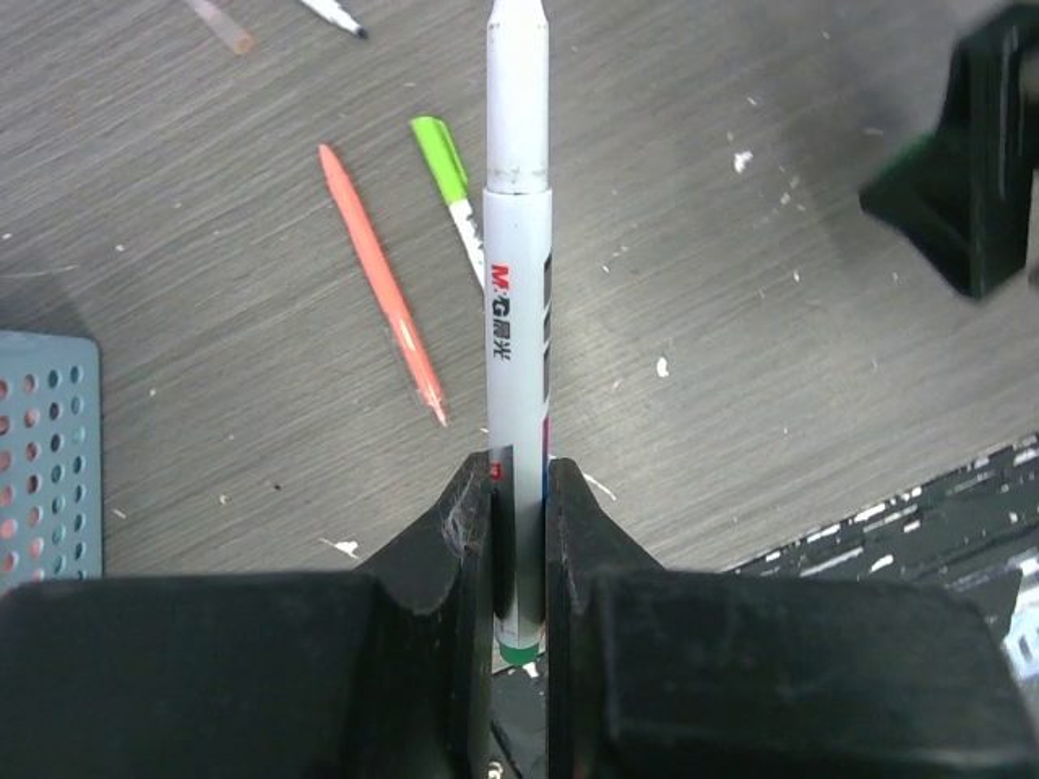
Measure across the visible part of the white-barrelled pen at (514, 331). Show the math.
True size: about 1.0 cm
Edges: (486, 331), (550, 333)
Size in the image = sqrt((550 - 486)^2 + (333 - 331)^2) = 64 px
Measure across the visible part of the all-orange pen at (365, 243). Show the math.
True size: about 14.4 cm
Edges: (324, 145), (443, 424)
Size in the image = sqrt((443 - 324)^2 + (424 - 145)^2) = 303 px
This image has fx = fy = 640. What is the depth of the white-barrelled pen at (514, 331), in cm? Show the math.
Depth = focal length * true size / size in the image = 640 * 1.0 / 64 = 10.0 cm
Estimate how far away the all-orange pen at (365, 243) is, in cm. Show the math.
Depth = focal length * true size / size in the image = 640 * 14.4 / 303 = 30.4 cm
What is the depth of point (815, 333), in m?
0.319
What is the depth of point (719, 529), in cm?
33.5
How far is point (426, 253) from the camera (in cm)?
31.3
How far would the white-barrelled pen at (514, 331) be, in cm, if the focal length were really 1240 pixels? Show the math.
Depth = focal length * true size / size in the image = 1240 * 1.0 / 64 = 19.4 cm
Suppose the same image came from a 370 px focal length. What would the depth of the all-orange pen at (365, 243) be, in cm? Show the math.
Depth = focal length * true size / size in the image = 370 * 14.4 / 303 = 17.6 cm
